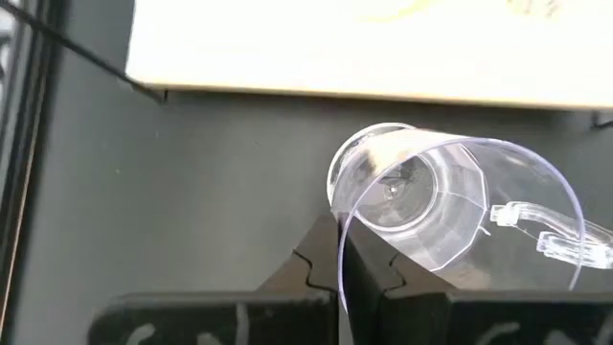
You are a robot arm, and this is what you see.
Is the camera more than 40 cm away from point (459, 61)? (yes/no)
Answer:
No
What's the z-distance of point (260, 155) from the camera in centimeters?
Answer:
28.8 cm
What's the camera's distance to point (161, 93) in centimeters?
Answer:
29.5 cm
